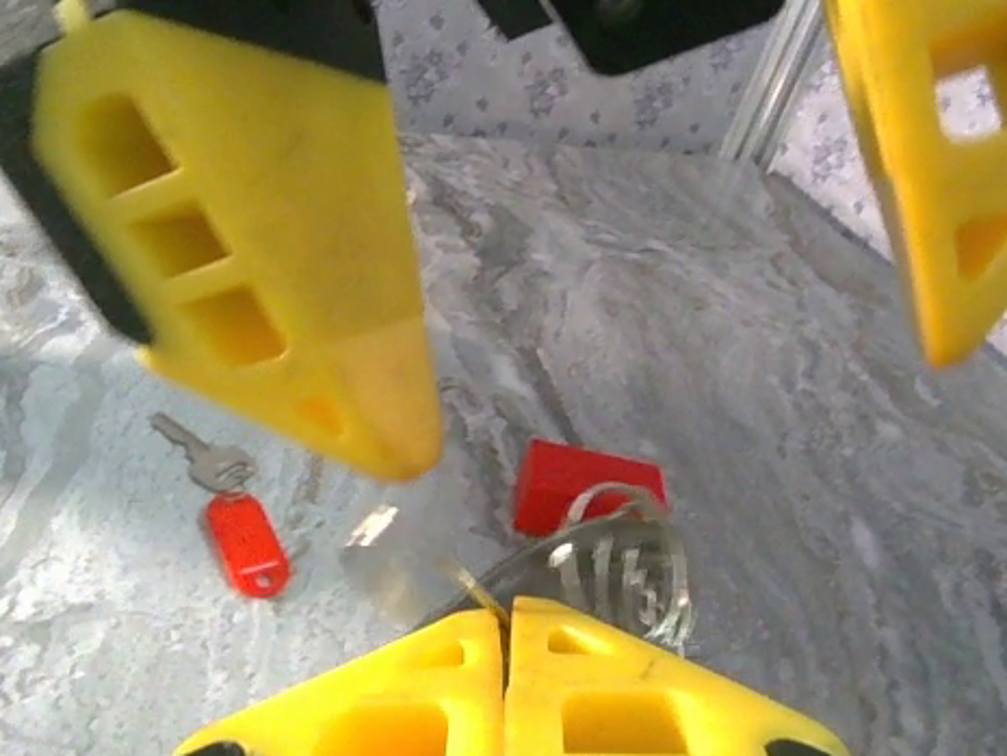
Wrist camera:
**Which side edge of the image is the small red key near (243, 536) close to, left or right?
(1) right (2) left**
(2)

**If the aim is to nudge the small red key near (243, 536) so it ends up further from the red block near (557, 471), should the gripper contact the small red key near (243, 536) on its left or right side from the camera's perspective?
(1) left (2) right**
(2)

